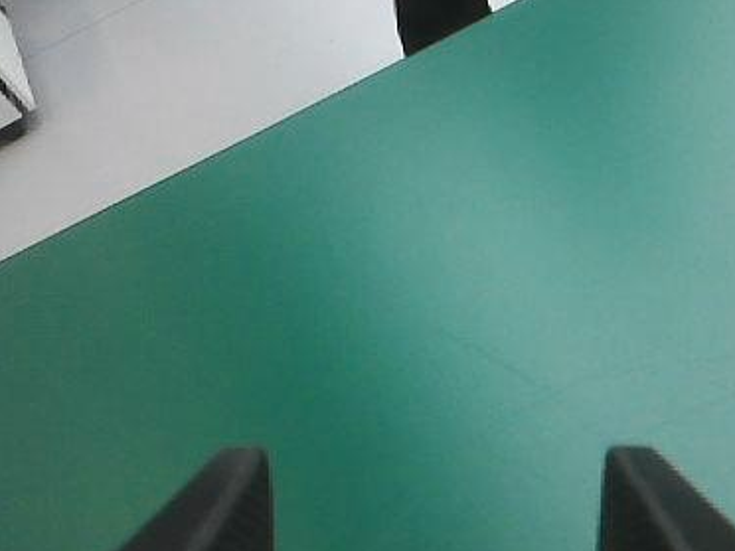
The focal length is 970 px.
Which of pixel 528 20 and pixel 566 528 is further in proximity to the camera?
pixel 528 20

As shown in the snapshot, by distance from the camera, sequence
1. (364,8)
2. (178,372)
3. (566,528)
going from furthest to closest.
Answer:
(364,8)
(178,372)
(566,528)

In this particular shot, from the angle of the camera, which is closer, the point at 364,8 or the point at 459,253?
the point at 459,253

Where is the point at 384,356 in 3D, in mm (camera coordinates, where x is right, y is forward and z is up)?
(10, 594, -49)

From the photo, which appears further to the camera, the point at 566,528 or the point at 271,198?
the point at 271,198

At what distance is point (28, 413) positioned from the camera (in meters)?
0.67

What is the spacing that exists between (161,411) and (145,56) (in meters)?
1.74

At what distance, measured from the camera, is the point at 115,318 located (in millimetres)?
696

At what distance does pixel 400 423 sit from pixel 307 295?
4.86 inches

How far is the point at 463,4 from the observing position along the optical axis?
140.7 cm

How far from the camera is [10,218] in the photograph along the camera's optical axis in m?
2.10

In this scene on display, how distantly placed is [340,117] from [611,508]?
25.26 inches

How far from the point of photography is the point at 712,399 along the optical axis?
50.0 centimetres

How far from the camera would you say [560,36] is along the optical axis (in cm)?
69.7

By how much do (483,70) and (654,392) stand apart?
0.29 meters

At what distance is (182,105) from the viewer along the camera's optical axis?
6.832ft

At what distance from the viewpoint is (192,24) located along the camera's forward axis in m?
2.23

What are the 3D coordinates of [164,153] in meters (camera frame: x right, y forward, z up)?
(-0.410, 2.019, 0.250)

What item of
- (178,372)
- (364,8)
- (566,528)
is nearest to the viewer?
(566,528)

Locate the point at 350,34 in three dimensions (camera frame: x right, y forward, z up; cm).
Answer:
(-3.4, 201.3, 49.8)

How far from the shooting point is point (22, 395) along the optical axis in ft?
2.25

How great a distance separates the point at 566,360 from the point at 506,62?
0.842 ft

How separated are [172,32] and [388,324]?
70.90 inches
